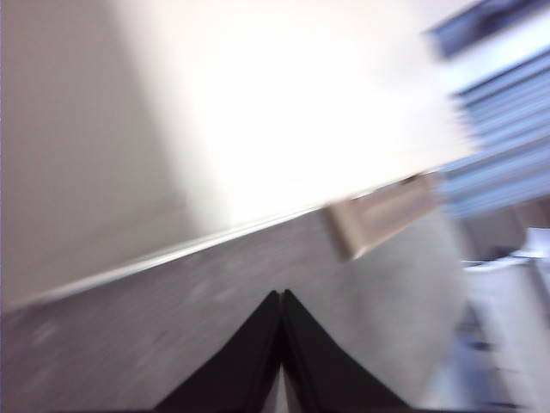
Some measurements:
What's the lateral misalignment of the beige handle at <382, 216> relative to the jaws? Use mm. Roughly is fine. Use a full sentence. The side-to-side move that centers the gripper on the beige handle at <382, 216> is 51 millimeters to the right.
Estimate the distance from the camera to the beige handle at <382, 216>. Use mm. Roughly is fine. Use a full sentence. From the viewpoint of this photo, the beige handle at <382, 216> is 199 millimeters away.
